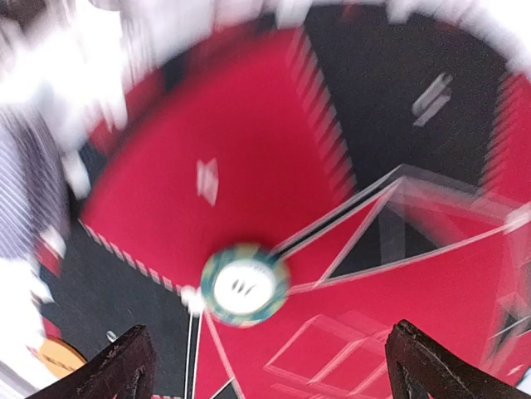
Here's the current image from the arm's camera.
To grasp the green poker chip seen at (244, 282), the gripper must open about 1.7 inches.
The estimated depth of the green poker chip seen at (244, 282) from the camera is 5.1 inches.
